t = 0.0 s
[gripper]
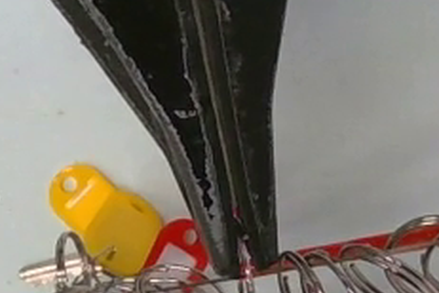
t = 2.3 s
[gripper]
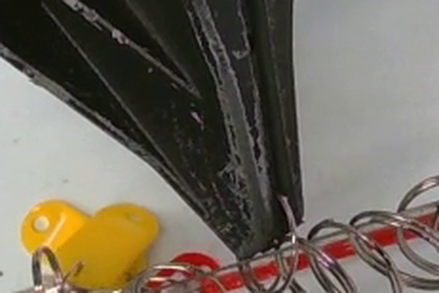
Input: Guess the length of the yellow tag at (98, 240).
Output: It comes to about 4.5 cm.
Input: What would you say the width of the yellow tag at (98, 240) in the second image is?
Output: About 2.7 cm.
